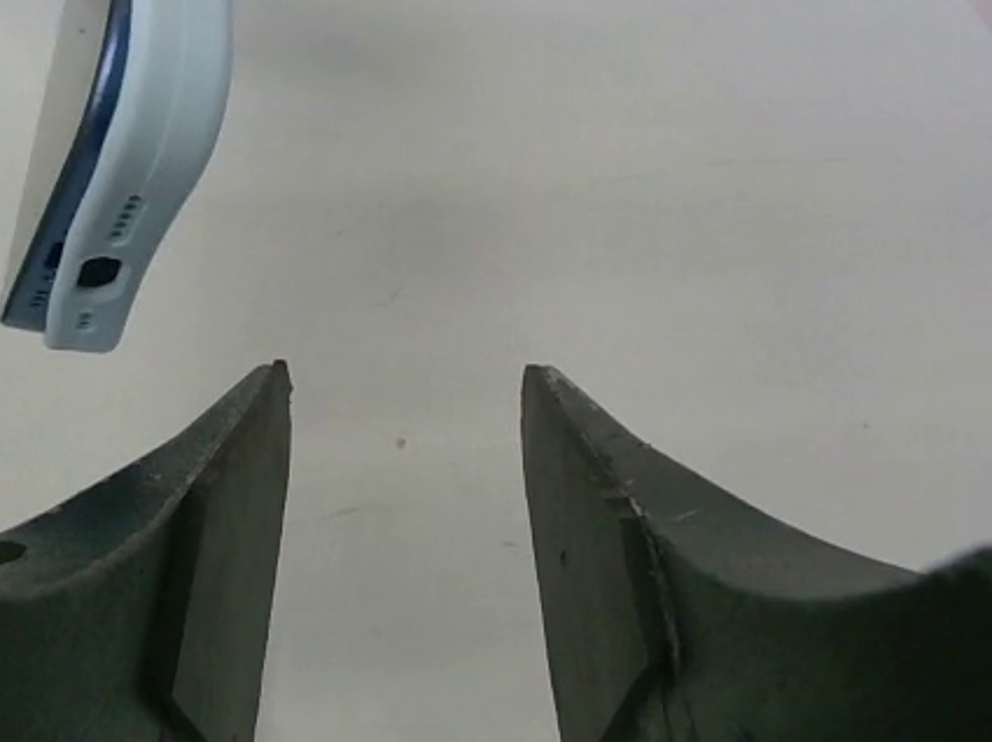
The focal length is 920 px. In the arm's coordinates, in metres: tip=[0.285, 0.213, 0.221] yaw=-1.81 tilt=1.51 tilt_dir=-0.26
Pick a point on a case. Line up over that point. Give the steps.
Case: at (157, 19)
Going straight down, the gripper lands at: (278, 670)
Gap right in the picture ≈ -0.042 m
Gap up in the picture ≈ 0.016 m
Picture right, in the arm's axes = (cos(yaw), sin(yaw)) = (cos(-1.81), sin(-1.81)) = (-0.237, -0.972)
Picture up, in the arm's axes = (-sin(yaw), cos(yaw)) = (0.972, -0.237)
Move = gap right × picture right + gap up × picture up = -0.042 × (-0.237, -0.972) + 0.016 × (0.972, -0.237) = (0.026, 0.037) m
Goal = tip + move = (0.285, 0.213) + (0.026, 0.037) = (0.311, 0.250) m
Length of the move = √(0.026² + 0.037²) = 0.045 m
Already lined up (within 0.02 m)? 0.045 ≥ 0.02, so no
